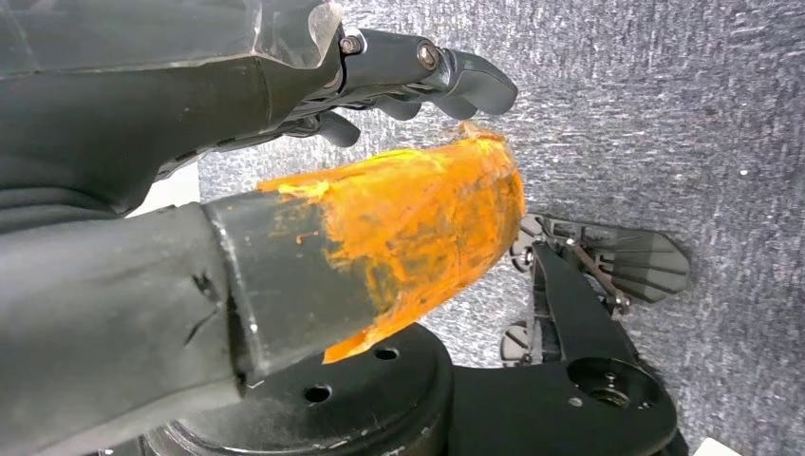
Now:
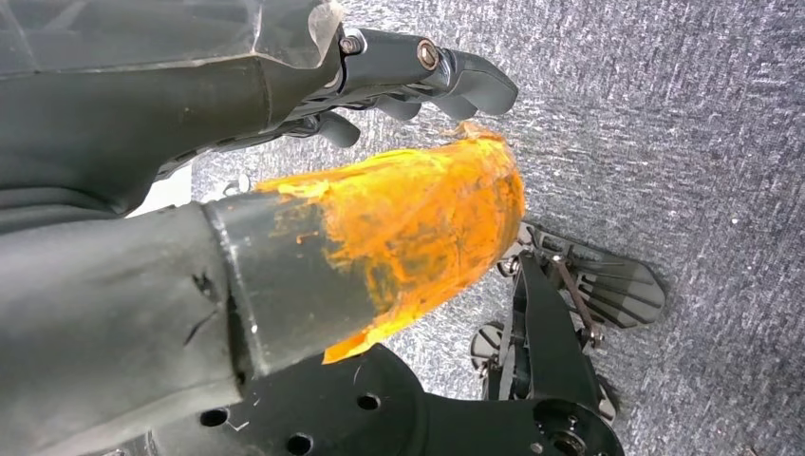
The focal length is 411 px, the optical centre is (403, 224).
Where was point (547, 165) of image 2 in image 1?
[544, 154]
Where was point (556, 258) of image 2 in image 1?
[570, 242]
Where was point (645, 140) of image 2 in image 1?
[636, 110]
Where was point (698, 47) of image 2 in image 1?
[670, 12]
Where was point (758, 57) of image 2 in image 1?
[731, 9]
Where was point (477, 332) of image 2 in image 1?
[503, 336]
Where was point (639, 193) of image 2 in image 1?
[641, 163]
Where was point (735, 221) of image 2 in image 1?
[744, 173]
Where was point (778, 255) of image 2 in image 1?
[797, 198]
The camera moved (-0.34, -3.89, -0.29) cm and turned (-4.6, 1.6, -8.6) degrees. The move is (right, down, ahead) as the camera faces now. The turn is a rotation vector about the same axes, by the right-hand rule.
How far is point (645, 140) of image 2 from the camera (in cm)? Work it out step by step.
Match in image 1: (636, 110)
Lens distortion: small
Corrected for the turn = (636, 110) rotated by (4.6, -1.6, 8.6) degrees = (643, 112)
Shift in y = 112 − 140 = -28 px
Pixels from centre = 112 − 224 = -112 px
Depth = (focal length × move down − pixels from centre × move ahead) / shift = (411 × (-3.89) − (-112) × (-0.29)) / (-28) = (-1598.79 − 32.48) / (-28) = -1631.27 / (-28) = 58.3 cm
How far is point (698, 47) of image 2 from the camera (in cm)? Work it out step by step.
Match in image 1: (670, 12)
Lens distortion: small
Corrected for the turn = (670, 12) rotated by (4.6, -1.6, 8.6) degrees = (696, 16)
Shift in y = 16 − 47 = -31 px
Pixels from centre = 16 − 224 = -208 px
Depth = (focal length × move down − pixels from centre × move ahead) / shift = (411 × (-3.89) − (-208) × (-0.29)) / (-31) = (-1598.79 − 60.32) / (-31) = -1659.11 / (-31) = 53.5 cm
